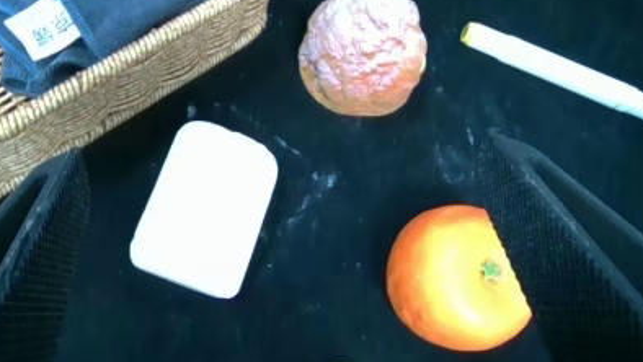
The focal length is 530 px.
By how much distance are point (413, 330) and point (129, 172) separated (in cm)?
17.2

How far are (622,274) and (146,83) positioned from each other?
23.7 cm

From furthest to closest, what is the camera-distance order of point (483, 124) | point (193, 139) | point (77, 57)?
point (483, 124) > point (193, 139) > point (77, 57)

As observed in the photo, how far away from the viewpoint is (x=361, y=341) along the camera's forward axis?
29.3 cm

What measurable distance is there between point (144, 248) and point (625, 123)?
0.34 meters

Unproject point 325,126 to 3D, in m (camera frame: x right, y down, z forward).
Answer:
(0.001, -0.033, 0.325)

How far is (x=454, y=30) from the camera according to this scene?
37.8 centimetres

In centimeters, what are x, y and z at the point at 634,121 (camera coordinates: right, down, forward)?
(21.3, -4.1, 40.0)

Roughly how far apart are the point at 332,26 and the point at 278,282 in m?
0.14

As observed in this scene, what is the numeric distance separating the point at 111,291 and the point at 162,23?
13.9 cm

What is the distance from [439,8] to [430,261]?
0.642ft

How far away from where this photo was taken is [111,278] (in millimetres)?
261

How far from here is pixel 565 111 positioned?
38.4 cm

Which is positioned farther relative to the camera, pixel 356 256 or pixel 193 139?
pixel 356 256

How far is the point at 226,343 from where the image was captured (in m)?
0.27

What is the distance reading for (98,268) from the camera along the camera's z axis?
0.26 metres

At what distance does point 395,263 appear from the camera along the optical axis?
11.22 inches

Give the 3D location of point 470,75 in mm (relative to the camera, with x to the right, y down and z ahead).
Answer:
(98, -70, 370)

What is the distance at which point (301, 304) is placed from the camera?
28.9 cm

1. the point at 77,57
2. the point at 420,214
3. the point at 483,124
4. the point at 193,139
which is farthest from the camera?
the point at 483,124

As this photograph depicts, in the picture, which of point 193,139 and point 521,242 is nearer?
point 521,242

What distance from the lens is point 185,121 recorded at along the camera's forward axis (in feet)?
0.98

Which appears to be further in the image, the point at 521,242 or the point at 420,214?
the point at 420,214
